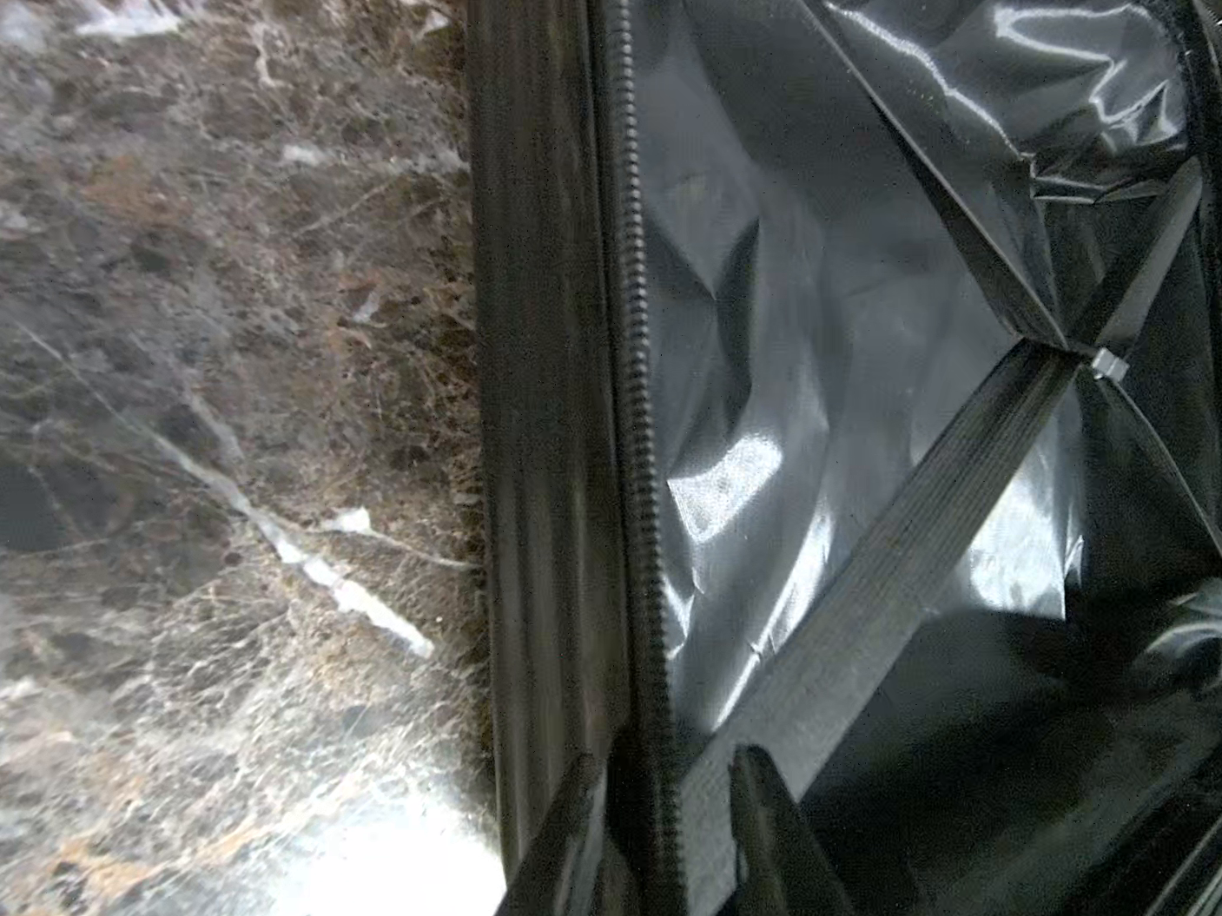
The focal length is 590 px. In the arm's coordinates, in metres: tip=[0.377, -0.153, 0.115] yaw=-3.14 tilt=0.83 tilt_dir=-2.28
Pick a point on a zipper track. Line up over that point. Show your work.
Zipper track: pixel (655, 760)
Going straight down, the gripper lands at: (476, 661)
Error right in the picture ≈ -0.007 m (measured parallel to the ground, though from here the point appears right of the landing spot)
Error up in the picture ≈ 0.006 m (measured parallel to the ground, though from here the point appears below the landing spot)
Picture right, in the arm's axes = (cos(yaw), sin(yaw)) = (cos(-3.14), sin(-3.14)) = (-1.000, -0.002)
Picture up, in the arm's axes = (-sin(yaw), cos(yaw)) = (0.002, -1.000)
Move = error right * picture right + error up * picture up = -0.007 * (-1.000, -0.002) + 0.006 * (0.002, -1.000) = (0.007, -0.006) m
Target = tip + move = (0.377, -0.153) + (0.007, -0.006) = (0.384, -0.159) m
Length of the move = sqrt(0.007^2 + (-0.006)^2) = 0.009 m
Lined up before moving (within 0.02 m)? 0.009 < 0.02, so yes
